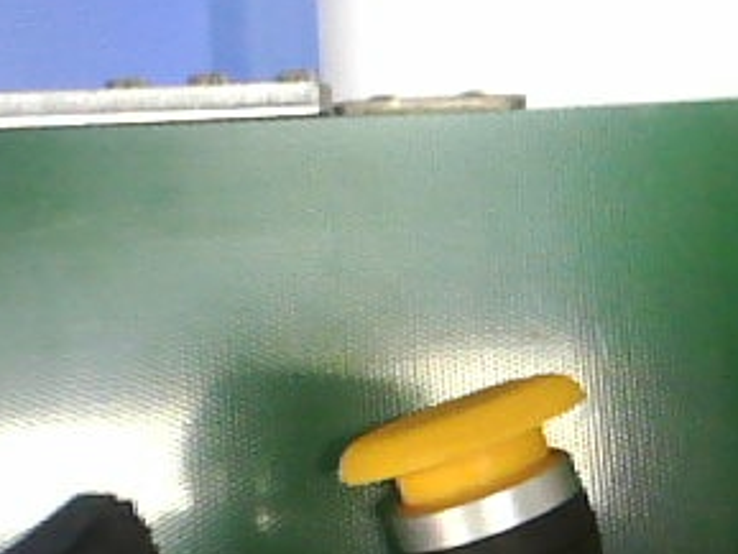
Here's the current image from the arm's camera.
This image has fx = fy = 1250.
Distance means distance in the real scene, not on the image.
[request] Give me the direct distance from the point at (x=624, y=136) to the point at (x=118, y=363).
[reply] 9 cm
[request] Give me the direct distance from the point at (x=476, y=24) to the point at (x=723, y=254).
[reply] 10 cm
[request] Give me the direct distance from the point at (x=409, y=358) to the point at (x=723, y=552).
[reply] 6 cm
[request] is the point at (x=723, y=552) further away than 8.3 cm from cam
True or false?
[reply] true
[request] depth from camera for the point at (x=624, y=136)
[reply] 21 cm
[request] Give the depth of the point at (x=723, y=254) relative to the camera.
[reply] 21 cm
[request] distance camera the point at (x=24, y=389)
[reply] 21 cm
